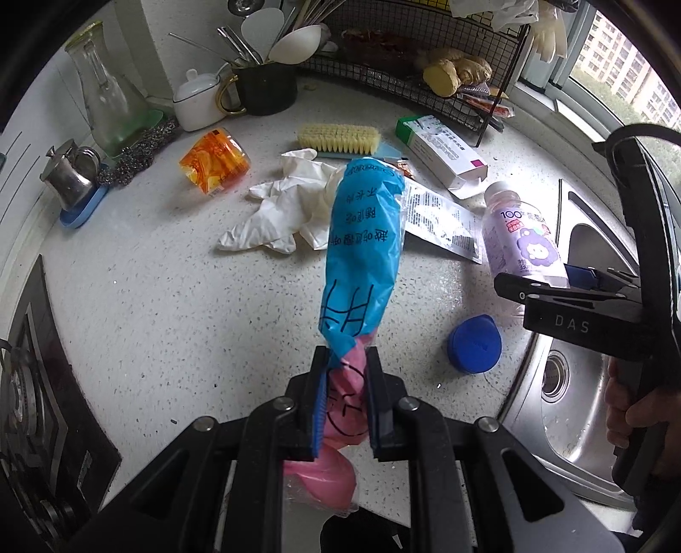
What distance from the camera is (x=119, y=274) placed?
0.674 feet

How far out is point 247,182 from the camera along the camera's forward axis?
247 mm

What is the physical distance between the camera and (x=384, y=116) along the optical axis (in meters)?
0.294

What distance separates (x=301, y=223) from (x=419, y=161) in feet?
0.520

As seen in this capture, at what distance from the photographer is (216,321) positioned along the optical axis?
0.194 m

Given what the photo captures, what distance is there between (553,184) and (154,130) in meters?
0.587

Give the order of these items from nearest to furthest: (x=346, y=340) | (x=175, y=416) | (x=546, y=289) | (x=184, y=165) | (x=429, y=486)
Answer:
1. (x=429, y=486)
2. (x=346, y=340)
3. (x=546, y=289)
4. (x=175, y=416)
5. (x=184, y=165)

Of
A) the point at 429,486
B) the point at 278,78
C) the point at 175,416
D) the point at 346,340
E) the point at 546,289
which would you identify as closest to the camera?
the point at 429,486

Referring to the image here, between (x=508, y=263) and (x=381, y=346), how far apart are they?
0.120 metres

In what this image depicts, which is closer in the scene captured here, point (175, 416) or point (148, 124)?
point (175, 416)

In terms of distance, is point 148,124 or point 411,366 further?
point 148,124

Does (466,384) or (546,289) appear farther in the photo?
(466,384)

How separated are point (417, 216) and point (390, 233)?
0.109 metres

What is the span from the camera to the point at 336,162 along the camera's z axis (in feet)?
0.843

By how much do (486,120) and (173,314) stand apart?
40.9 centimetres

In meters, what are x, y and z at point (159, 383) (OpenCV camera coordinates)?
(-0.157, 0.084, 0.172)

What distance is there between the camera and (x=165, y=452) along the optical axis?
49mm

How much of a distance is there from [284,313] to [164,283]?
0.126 metres

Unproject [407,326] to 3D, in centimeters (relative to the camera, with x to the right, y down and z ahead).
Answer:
(5.1, 3.2, 19.6)

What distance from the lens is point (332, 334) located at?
110mm

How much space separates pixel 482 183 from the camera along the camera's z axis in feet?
0.816

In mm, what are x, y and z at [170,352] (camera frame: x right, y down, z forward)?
(-147, 57, 183)

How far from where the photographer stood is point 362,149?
0.798ft
